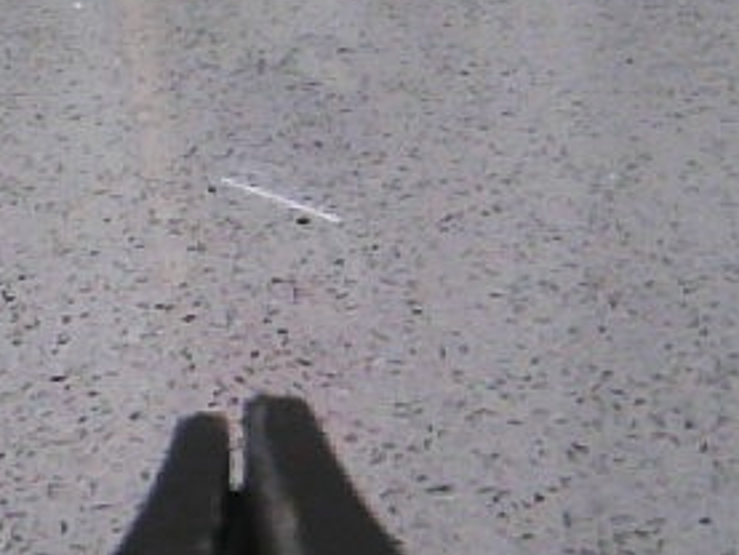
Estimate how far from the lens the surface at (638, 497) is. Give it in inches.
Approx. 9.1 inches.

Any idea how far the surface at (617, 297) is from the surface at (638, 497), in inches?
Approx. 2.3 inches.

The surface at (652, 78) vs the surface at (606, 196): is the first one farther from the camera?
Yes.

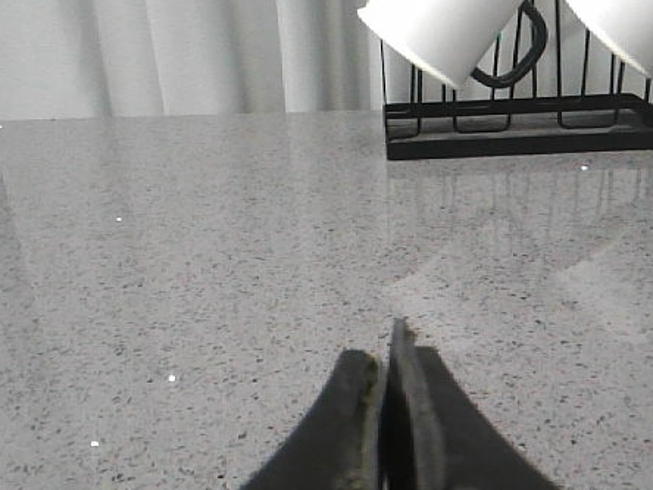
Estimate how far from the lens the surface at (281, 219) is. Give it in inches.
Approx. 17.5 inches.

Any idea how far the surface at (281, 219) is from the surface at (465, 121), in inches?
Approx. 10.1 inches.

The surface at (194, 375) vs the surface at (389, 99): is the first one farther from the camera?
No.

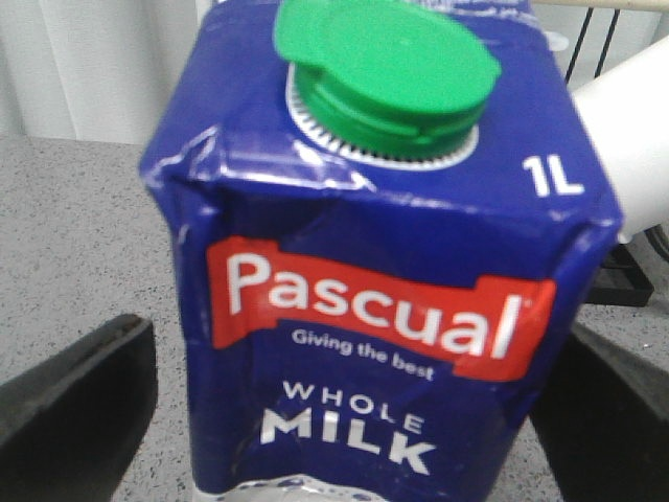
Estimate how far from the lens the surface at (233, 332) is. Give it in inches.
Approx. 3.3 inches.

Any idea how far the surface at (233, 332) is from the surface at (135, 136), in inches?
Approx. 17.1 inches.

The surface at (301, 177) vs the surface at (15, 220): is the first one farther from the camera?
No.

